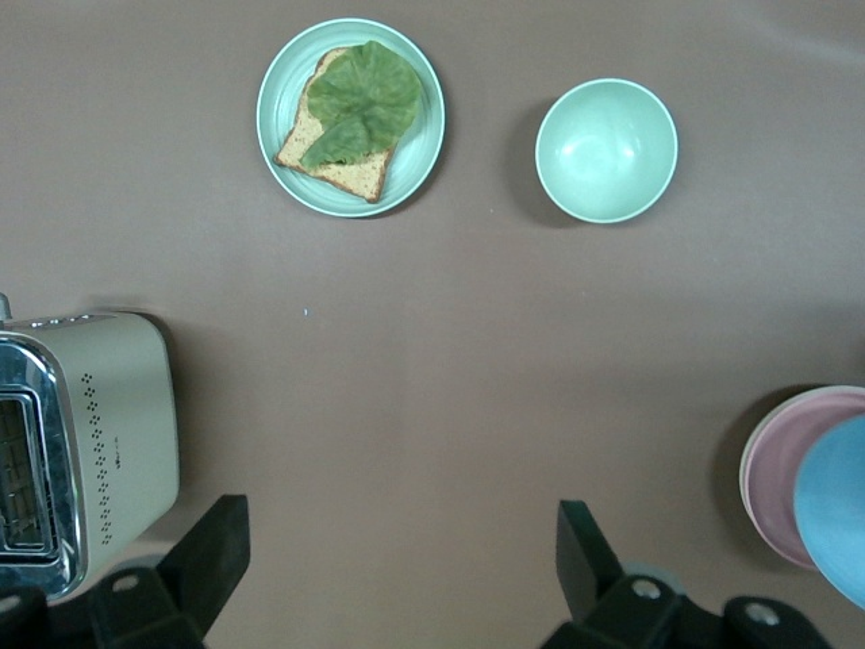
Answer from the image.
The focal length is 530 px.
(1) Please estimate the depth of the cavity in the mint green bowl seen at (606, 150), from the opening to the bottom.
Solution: 4 centimeters.
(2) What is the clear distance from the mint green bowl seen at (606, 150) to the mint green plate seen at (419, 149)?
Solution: 9 centimeters.
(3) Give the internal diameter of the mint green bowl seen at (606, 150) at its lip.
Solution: 13 centimeters.
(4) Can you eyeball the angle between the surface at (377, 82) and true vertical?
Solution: 88 deg.
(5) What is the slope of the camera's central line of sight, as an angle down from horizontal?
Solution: 81 deg.
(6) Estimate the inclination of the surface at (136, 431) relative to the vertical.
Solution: 1 deg.
